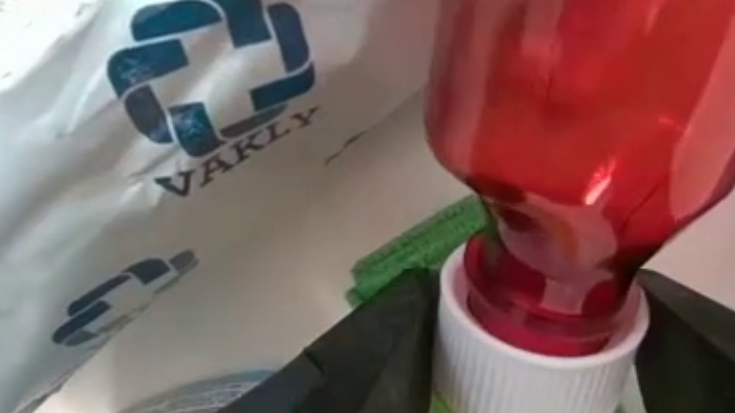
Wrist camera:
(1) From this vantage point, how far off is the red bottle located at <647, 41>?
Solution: It's roughly 5.9 cm from the lens.
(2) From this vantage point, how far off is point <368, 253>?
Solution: It's roughly 13.9 cm from the lens.
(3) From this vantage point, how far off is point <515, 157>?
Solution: It's roughly 6.8 cm from the lens.
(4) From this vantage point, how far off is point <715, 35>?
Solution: It's roughly 5.8 cm from the lens.
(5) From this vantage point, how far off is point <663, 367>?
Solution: It's roughly 8.4 cm from the lens.
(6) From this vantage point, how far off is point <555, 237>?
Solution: It's roughly 7.1 cm from the lens.
